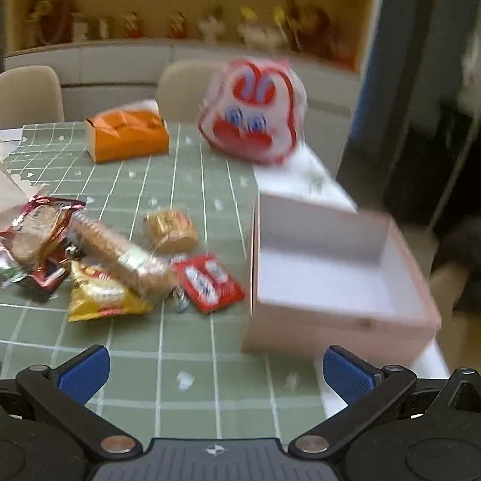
Query: If the orange tissue box @ <128, 138> were pushed directly away from the centre of the photo, which way would it move in the image, left or right?
1: right
2: left
Result: 2
Query: Set down on a tray, which would leave less free space on it, the red-and-white rabbit pouch or the round cake?
1: the red-and-white rabbit pouch
2: the round cake
Result: 1
Query: To push the long biscuit roll toward the red wrapper, should I put my hand on the left or right side of the long biscuit roll, as seen from the camera?
1: left
2: right
Result: 1
Query: When sorting by increasing size, is it an error if the round cake comes later than the red-and-white rabbit pouch?
1: yes
2: no
Result: 1
Query: If the items were listed from top to bottom as they appear in the image, would the red wrapper come before the red-and-white rabbit pouch?
1: yes
2: no
Result: 2
